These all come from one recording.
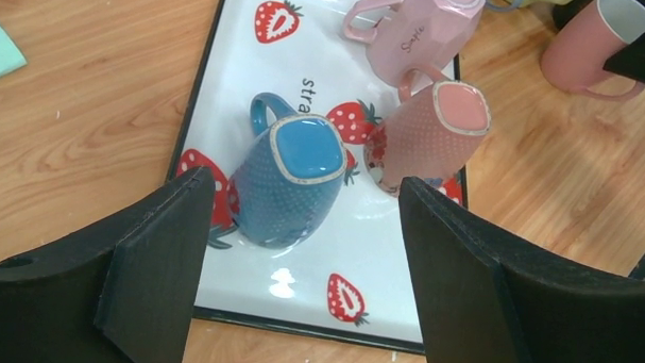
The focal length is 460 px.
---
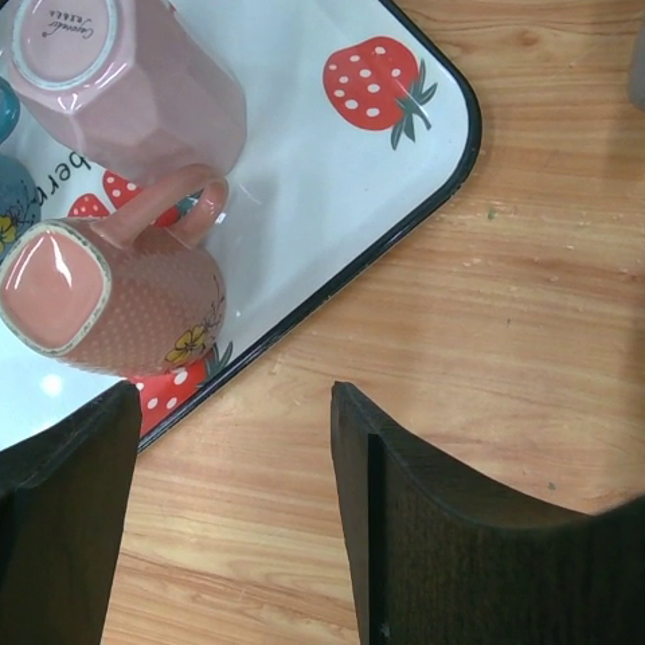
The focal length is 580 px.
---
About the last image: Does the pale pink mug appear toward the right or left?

Left.

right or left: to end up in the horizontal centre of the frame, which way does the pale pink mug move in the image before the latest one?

Left.

